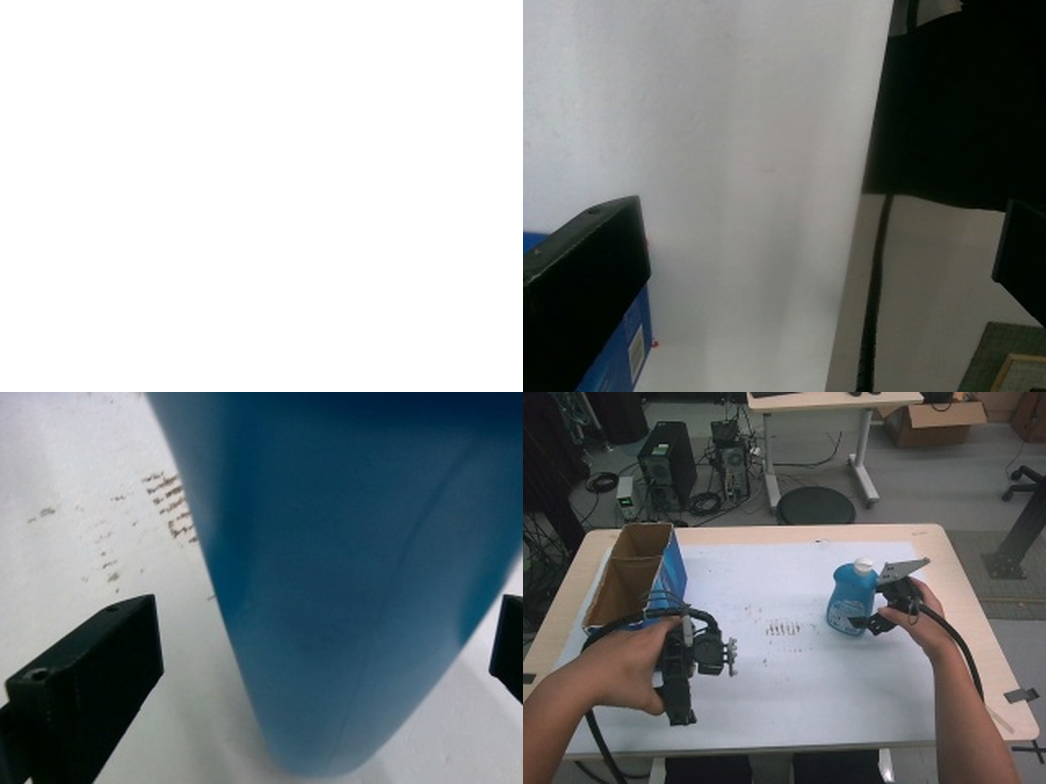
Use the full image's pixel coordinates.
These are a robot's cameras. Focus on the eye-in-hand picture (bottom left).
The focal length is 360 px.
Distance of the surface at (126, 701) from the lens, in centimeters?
8.3 cm.
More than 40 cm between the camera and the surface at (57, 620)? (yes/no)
No.
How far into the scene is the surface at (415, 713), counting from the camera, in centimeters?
15.0 cm.
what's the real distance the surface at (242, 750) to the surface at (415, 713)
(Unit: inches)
3.0 in.
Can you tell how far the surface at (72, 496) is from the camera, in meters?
0.242 m.
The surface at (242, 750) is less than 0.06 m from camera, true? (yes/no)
No.
